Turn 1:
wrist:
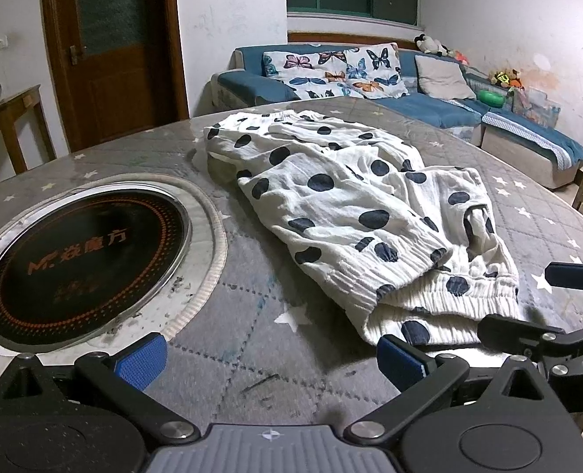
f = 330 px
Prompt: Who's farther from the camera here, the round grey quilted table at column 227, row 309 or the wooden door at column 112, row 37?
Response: the wooden door

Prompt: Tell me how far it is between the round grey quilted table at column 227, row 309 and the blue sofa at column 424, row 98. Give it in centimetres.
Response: 266 centimetres

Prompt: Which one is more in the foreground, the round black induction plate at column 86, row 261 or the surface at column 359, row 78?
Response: the round black induction plate at column 86, row 261

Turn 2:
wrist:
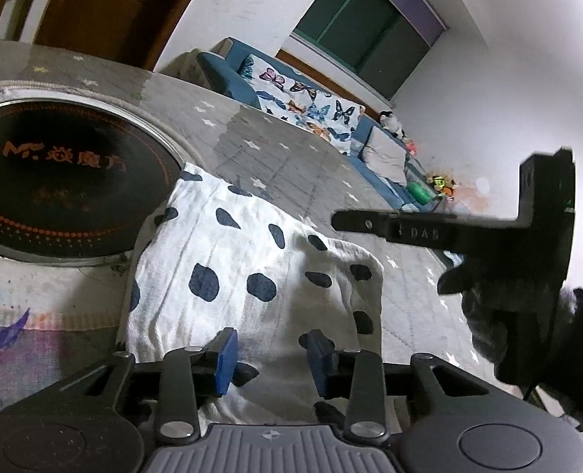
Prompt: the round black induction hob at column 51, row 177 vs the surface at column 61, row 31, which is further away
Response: the surface at column 61, row 31

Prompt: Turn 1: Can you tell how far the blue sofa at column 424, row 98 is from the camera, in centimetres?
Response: 232 centimetres

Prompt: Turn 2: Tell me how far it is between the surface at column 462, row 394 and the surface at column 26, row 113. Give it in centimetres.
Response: 36 centimetres

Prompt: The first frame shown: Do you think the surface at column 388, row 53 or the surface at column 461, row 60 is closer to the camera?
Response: the surface at column 388, row 53

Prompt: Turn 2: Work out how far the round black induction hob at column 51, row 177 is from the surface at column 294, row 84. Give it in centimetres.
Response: 225 centimetres

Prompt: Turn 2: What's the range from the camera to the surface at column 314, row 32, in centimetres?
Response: 281 centimetres

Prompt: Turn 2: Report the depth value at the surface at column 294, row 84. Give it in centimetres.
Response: 216 centimetres

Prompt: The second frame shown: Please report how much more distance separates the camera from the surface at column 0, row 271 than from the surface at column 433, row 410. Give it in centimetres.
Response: 5 centimetres

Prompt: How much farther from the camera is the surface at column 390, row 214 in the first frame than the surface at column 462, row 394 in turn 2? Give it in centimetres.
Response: 15 centimetres

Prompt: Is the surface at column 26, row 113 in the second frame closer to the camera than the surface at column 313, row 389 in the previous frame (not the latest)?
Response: no

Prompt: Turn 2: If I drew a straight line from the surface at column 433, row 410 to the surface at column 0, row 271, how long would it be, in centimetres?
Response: 19 centimetres

